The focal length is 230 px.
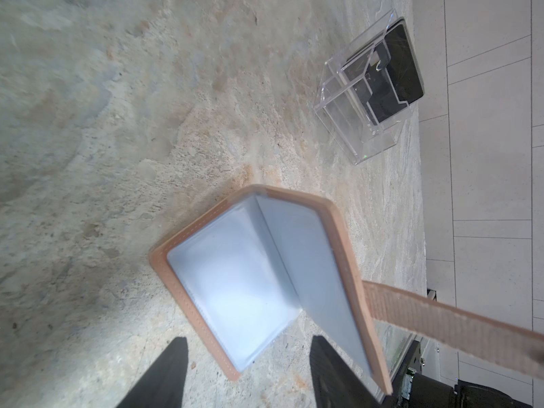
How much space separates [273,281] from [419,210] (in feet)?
1.676

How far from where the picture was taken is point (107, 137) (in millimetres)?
103

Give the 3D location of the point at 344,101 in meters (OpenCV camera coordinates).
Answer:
(0.083, -0.111, 0.279)

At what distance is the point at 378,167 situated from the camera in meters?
0.365

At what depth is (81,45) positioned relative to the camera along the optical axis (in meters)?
0.097

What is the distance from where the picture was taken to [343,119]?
0.892ft

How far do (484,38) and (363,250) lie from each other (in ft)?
1.779

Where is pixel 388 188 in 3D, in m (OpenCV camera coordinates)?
(0.191, -0.022, 0.399)

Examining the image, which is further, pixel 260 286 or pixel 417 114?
pixel 417 114

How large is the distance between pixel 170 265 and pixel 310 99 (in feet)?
0.637

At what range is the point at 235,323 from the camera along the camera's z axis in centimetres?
14.9

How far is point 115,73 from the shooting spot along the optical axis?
10.7 centimetres

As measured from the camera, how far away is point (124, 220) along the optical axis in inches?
4.16

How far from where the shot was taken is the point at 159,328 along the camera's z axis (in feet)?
0.377

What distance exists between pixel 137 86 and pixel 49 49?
0.113 feet

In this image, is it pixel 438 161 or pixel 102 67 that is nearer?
pixel 102 67

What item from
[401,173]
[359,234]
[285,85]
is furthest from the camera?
[401,173]

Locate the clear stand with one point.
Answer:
[351, 116]
